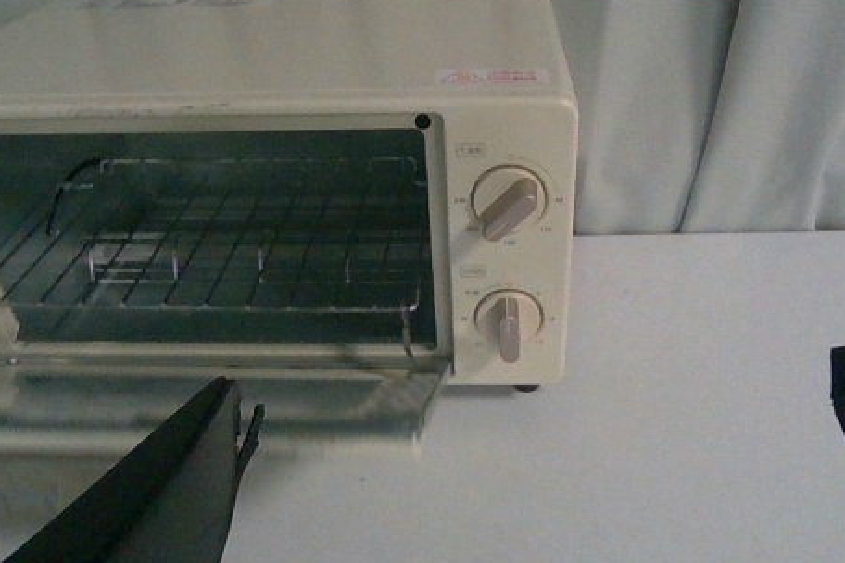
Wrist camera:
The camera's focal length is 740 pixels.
Is the oven @ (x=302, y=199) sitting left or right of the fingertips?
left

Along the tool's pointing axis, how far past the tip is the oven @ (x=302, y=199) in centimeters? Leave out the unit.
37.8

